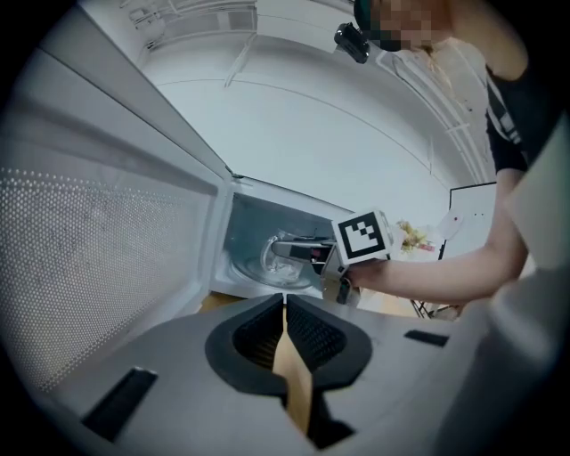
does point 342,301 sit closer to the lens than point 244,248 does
Yes
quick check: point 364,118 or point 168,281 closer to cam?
Point 168,281
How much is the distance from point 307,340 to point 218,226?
212 mm
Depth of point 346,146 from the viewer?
1032 mm
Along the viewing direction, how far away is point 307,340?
75 mm
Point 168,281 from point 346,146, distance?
1392 mm
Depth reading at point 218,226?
222 mm
